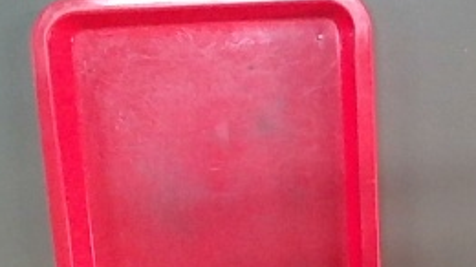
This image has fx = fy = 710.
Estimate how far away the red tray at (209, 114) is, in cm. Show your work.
Physical size ≈ 26.2 cm
Edges: (49, 199), (375, 183)
Size in pixels = √((375 − 49)² + (199 − 183)²) = 326 px
Distance = focal length × physical size / size in pixels = 710 × 26.2 / 326 = 57.1 cm
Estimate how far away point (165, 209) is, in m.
0.600
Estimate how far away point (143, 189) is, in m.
0.596
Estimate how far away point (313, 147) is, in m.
0.594
